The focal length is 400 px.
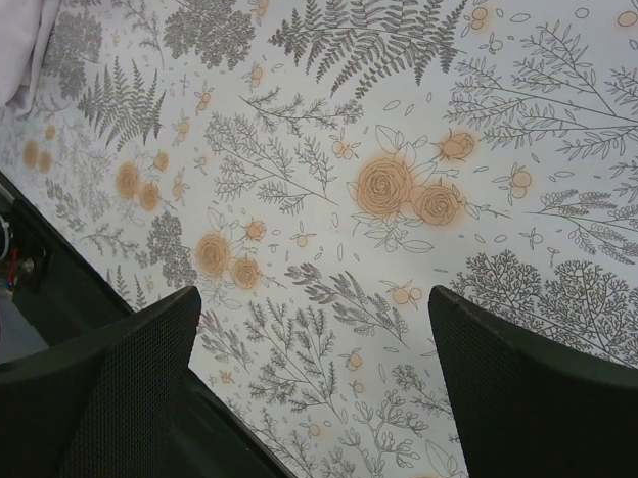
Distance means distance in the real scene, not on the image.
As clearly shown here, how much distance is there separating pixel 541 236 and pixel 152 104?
374 mm

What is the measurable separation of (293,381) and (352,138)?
196 millimetres

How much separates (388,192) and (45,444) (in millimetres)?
247

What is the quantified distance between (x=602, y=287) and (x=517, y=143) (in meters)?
0.095

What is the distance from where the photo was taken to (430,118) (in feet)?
0.883

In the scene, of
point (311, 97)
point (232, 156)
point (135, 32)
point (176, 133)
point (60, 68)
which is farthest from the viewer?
point (60, 68)

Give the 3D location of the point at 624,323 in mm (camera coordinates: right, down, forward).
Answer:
(166, 46, 216)

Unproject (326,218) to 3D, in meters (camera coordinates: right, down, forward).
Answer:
(0.006, -0.016, 0.308)

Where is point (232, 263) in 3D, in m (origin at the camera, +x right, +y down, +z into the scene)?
(-0.076, 0.021, 0.354)

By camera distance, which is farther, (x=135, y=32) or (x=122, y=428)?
(x=135, y=32)

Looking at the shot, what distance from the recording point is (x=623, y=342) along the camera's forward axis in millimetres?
216

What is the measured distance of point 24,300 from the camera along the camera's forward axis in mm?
542

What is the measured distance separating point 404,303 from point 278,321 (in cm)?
10.8

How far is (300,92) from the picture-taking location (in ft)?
1.052

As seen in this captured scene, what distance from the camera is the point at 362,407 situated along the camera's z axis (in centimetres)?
29.2

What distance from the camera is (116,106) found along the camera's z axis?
44.0 centimetres

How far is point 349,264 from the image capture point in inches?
11.75

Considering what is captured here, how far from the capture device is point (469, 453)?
0.360 ft

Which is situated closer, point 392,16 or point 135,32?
point 392,16

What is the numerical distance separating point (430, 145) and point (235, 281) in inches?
7.75

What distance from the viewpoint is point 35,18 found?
0.498 m

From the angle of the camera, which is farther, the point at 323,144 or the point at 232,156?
the point at 232,156

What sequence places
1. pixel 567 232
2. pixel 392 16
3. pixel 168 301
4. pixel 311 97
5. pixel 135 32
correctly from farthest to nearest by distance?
pixel 135 32 → pixel 311 97 → pixel 392 16 → pixel 567 232 → pixel 168 301
